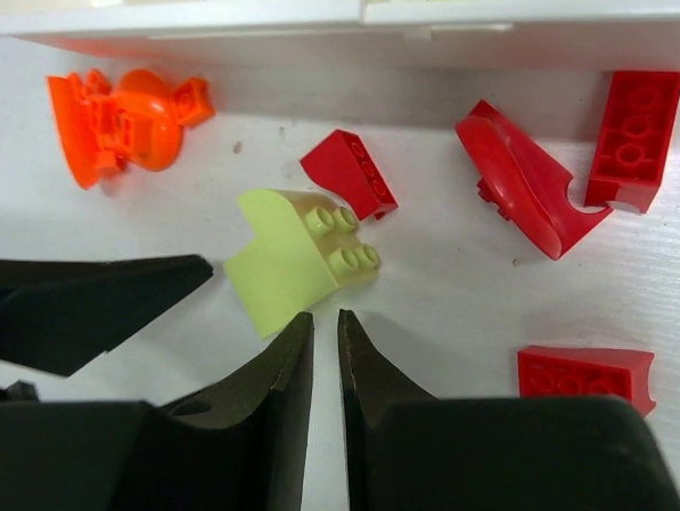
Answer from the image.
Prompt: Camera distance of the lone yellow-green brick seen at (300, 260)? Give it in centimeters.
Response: The camera sees the lone yellow-green brick seen at (300, 260) at a depth of 14.7 centimeters.

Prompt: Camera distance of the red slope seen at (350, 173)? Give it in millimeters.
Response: Relative to the camera, the red slope seen at (350, 173) sits at a depth of 154 millimeters.

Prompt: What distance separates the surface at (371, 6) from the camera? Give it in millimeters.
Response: The surface at (371, 6) lies at roughly 96 millimeters from the camera.

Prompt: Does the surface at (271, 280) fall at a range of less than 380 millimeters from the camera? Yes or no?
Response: Yes.

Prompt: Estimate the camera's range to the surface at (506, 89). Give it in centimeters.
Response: From the viewpoint of this photo, the surface at (506, 89) is 14.1 centimeters away.

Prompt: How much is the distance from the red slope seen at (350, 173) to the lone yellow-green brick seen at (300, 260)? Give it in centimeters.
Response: From the red slope seen at (350, 173) to the lone yellow-green brick seen at (300, 260) it is 3.4 centimeters.

